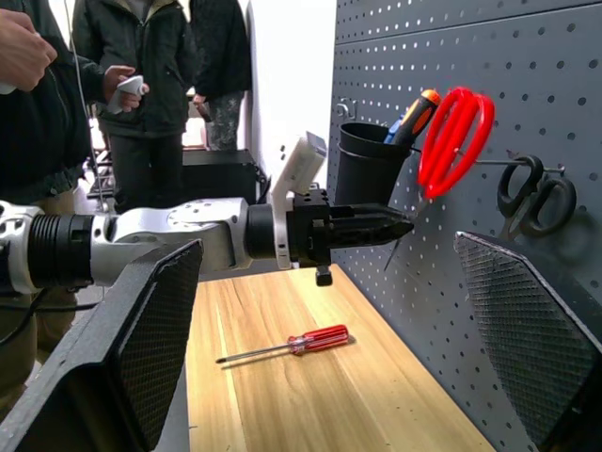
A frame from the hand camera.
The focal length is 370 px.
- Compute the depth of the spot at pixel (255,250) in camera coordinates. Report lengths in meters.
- ~0.305 m.
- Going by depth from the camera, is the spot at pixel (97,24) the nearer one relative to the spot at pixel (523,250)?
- No.
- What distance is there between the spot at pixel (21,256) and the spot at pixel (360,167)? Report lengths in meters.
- ~0.302 m.
